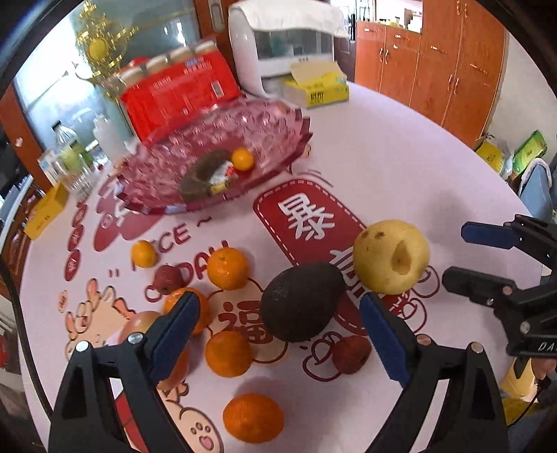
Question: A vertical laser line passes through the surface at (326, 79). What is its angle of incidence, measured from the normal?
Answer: 28°.

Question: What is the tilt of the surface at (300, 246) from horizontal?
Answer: 0°.

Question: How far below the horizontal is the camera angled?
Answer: 53°.

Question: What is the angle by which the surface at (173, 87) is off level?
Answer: 72°.

